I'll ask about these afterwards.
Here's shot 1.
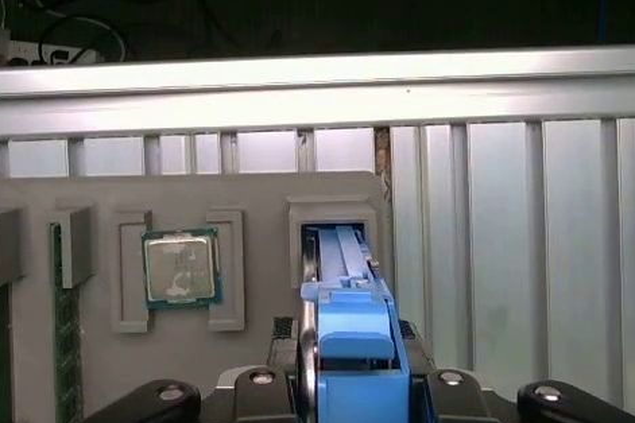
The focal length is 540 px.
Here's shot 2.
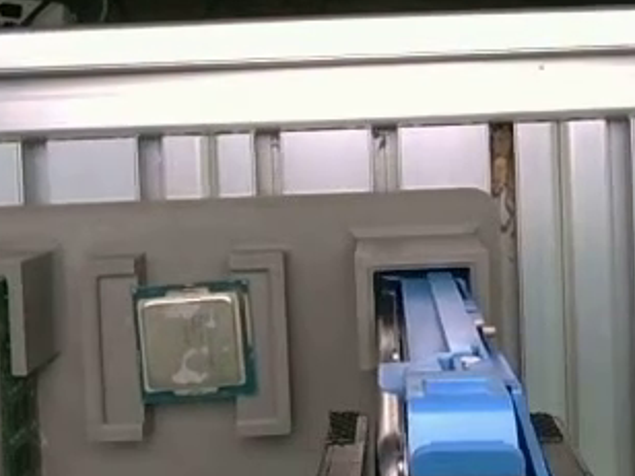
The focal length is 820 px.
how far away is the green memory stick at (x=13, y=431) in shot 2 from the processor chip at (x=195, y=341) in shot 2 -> approx. 6.1 cm
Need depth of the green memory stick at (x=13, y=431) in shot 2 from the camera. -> approx. 24.8 cm
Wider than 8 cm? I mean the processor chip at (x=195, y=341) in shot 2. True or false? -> false
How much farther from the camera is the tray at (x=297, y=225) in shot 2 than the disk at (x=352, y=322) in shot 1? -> 14.5 cm
